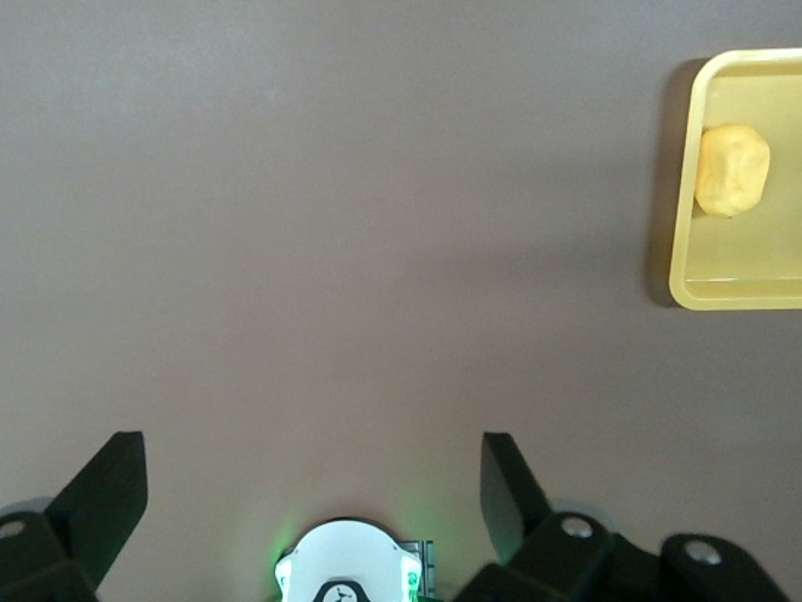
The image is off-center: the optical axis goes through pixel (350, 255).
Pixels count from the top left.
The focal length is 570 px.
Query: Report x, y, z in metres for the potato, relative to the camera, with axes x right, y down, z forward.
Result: (0.370, -0.082, 0.548)
